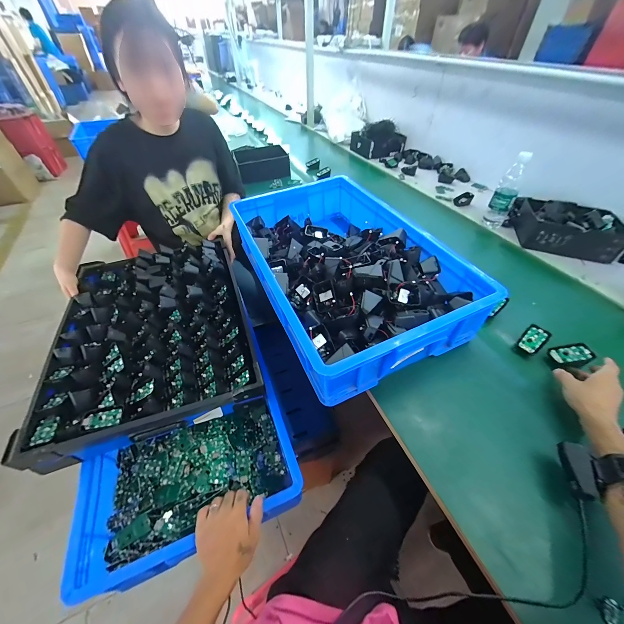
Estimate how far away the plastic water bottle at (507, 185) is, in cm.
87.6
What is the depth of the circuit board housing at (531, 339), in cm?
58.5
